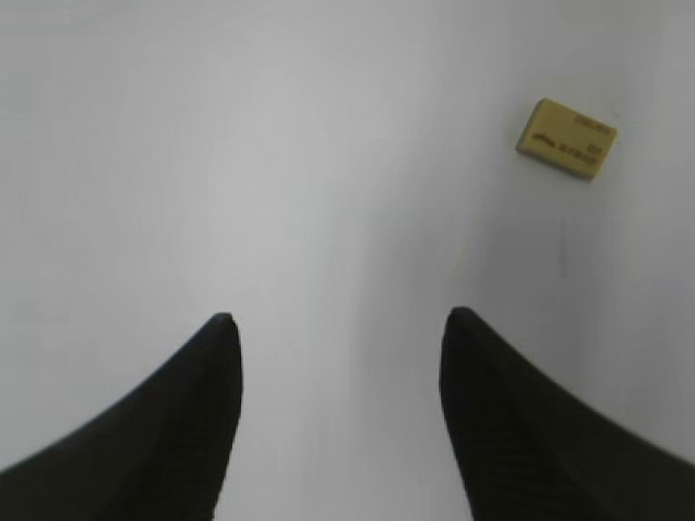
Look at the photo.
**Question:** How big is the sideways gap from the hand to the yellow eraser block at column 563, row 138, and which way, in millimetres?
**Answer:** right: 86

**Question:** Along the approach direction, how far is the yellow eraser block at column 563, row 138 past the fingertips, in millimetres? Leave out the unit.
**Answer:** 102

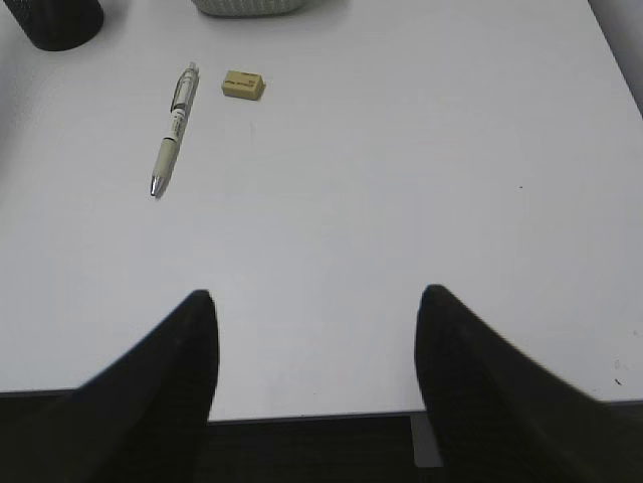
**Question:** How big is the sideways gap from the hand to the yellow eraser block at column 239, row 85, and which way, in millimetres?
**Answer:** left: 63

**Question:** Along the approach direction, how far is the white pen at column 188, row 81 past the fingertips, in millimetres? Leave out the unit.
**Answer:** 366

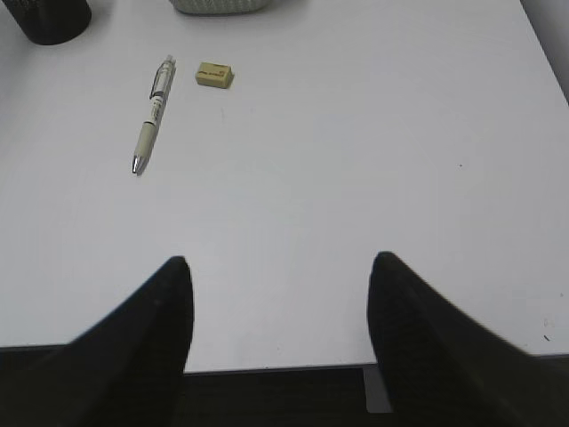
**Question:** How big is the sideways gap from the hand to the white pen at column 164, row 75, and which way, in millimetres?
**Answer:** left: 112

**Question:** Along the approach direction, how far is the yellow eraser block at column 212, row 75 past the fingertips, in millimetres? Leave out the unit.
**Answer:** 343

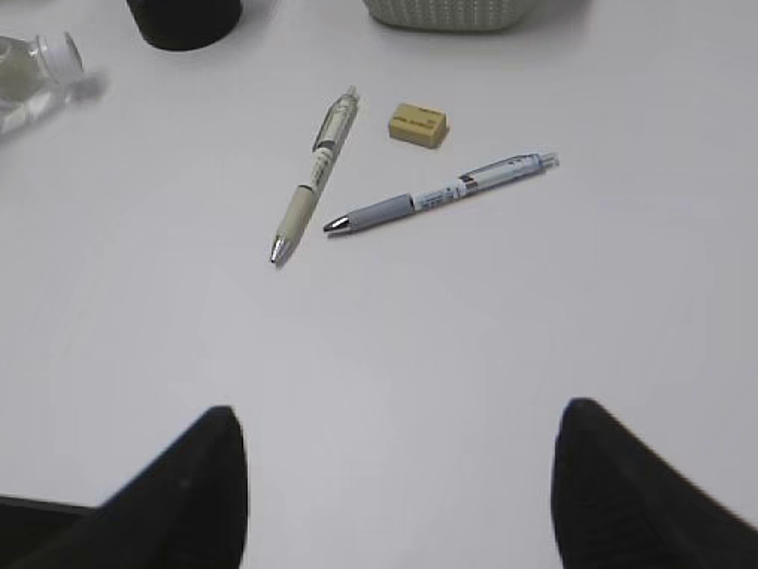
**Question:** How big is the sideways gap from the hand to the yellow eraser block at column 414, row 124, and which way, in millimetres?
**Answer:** right: 14

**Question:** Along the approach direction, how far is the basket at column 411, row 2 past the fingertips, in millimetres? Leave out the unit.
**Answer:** 430

